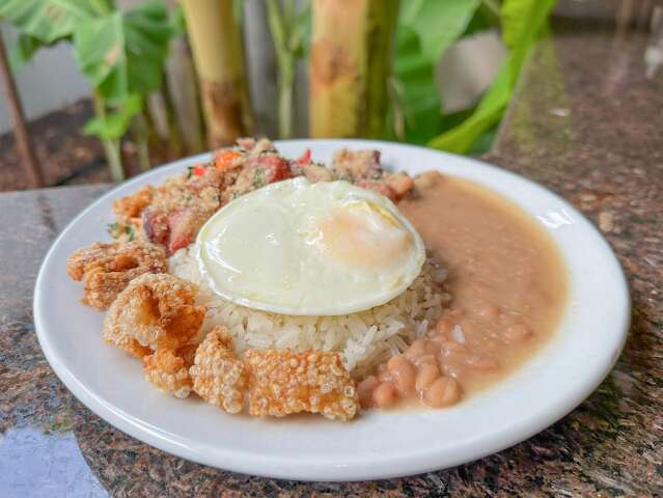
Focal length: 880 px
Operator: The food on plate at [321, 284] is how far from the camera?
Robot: about 38.6 cm
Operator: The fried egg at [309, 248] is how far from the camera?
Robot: about 39.7 cm
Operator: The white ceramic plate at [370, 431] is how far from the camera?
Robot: about 33.9 cm
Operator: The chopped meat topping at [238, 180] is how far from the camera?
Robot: about 47.2 cm
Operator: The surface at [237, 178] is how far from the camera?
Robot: about 47.5 cm
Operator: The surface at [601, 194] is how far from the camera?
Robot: about 54.8 cm
